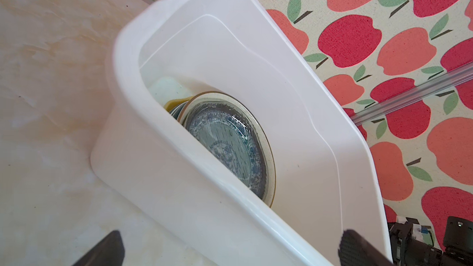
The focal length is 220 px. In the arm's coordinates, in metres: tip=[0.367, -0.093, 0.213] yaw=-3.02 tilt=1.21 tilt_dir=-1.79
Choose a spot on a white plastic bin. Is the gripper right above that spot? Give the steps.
White plastic bin: at (205, 41)
Going straight down, the gripper lands at: (99, 263)
Offset right in the picture ≈ 0.033 m
Offset up in the picture ≈ 0.242 m
Picture right, in the arm's axes = (cos(yaw), sin(yaw)) = (cos(-3.02), sin(-3.02)) = (-0.993, -0.121)
Picture up, in the arm's axes = (-sin(yaw), cos(yaw)) = (0.121, -0.993)
Move = offset right * picture right + offset up * picture up = 0.033 * (-0.993, -0.121) + 0.242 * (0.121, -0.993) = (-0.003, -0.244) m
Goal = tip + move = (0.367, -0.093) + (-0.003, -0.244) = (0.364, -0.337) m
Distance to move = sqrt((-0.003)^2 + (-0.244)^2) = 0.244 m
Lined up (within 0.02 m)? 0.244 >= 0.02, so no
